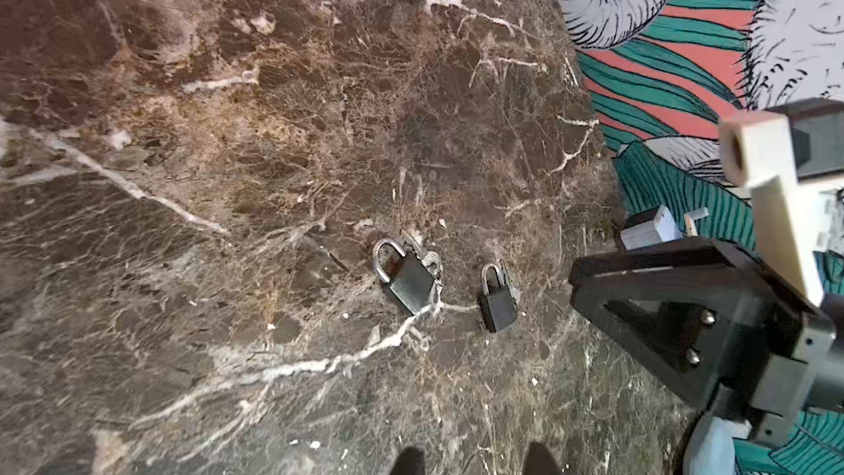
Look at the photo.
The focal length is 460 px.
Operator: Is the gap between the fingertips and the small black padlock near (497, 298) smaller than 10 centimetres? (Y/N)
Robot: N
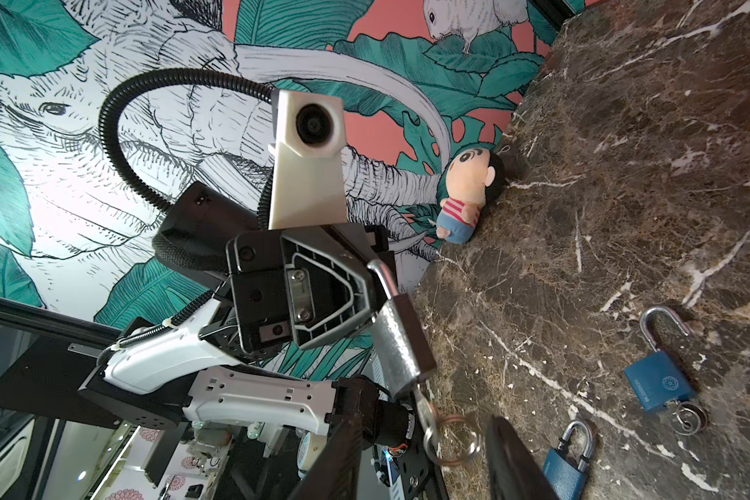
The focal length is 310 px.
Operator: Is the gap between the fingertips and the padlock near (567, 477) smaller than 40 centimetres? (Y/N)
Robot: Y
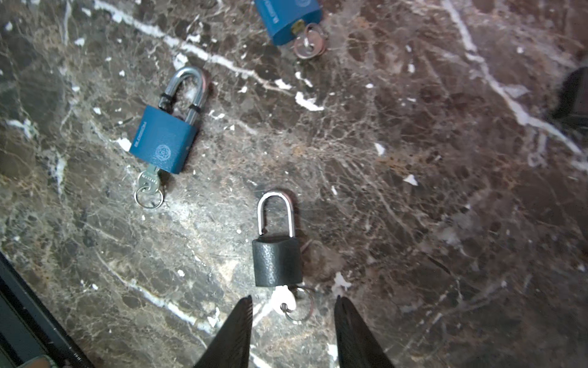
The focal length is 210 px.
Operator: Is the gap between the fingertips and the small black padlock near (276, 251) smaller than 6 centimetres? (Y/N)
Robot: Y
